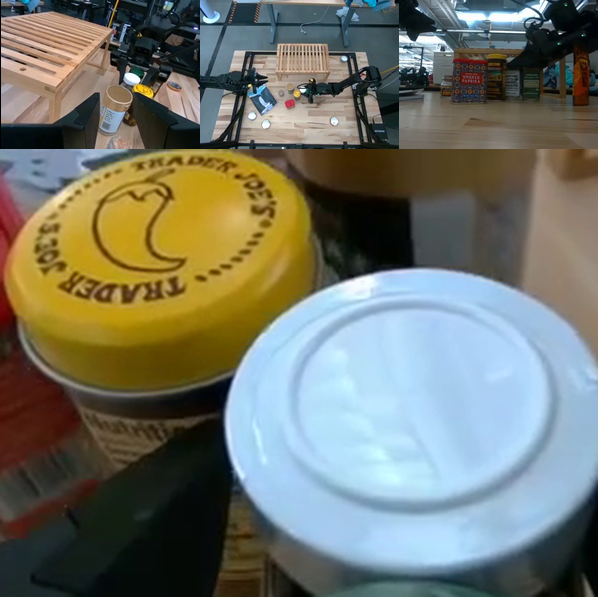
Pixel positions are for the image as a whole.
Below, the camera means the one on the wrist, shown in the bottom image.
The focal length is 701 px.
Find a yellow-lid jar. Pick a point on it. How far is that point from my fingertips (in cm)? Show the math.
Where the fingertips would meet: at (404, 459), depth ~ 10.9 cm
Yellow-lid jar: at (162, 257), depth ~ 11.4 cm
Ahead = object depth - fingertip depth = 11.4 - 10.9 = 0.5 cm
Right of the fingertips ~ -3.9 cm
Down from the fingertips ~ -3.2 cm
Straight-line distance = sqrt(ahead**2 + right**2 + down**2) = sqrt(0.5**2 + (-3.9)**2 + (-3.2)**2) = 5.1 cm
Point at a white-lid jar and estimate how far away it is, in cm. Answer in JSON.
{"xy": [382, 386], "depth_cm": 8.2}
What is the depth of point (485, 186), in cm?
14.1
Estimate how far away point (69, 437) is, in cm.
17.5
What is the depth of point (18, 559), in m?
0.063
